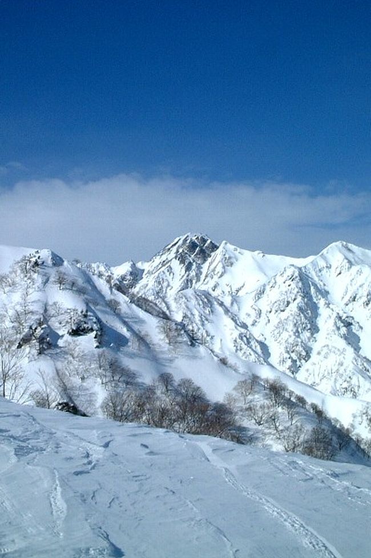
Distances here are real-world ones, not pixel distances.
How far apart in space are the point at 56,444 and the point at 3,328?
55068 millimetres

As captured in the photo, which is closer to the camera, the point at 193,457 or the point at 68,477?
the point at 68,477

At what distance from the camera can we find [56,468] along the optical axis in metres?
9.02

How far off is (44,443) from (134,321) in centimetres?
6609

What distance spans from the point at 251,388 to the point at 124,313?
31309mm

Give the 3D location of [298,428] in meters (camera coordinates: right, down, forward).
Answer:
(14.19, 18.73, 47.84)

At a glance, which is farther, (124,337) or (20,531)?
(124,337)

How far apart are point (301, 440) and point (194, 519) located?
140 ft

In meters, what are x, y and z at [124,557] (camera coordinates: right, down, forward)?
(-0.95, 4.30, 5.91)

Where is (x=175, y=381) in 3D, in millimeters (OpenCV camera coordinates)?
(-1558, 15941, 59594)

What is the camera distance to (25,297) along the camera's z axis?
67625 millimetres

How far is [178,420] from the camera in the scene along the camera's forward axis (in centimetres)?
4088

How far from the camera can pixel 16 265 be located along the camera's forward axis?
252 feet

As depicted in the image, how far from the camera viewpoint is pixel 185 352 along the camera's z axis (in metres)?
69.1

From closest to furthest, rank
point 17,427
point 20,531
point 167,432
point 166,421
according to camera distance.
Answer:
1. point 20,531
2. point 17,427
3. point 167,432
4. point 166,421

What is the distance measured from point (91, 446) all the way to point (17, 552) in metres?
5.81

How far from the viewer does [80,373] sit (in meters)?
53.2

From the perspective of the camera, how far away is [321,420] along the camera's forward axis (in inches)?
2164

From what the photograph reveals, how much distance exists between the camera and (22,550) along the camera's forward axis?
5.57 meters

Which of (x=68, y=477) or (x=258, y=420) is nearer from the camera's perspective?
(x=68, y=477)

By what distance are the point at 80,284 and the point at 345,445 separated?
5414 centimetres

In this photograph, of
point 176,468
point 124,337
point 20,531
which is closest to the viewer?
point 20,531

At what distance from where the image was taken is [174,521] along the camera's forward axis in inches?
282
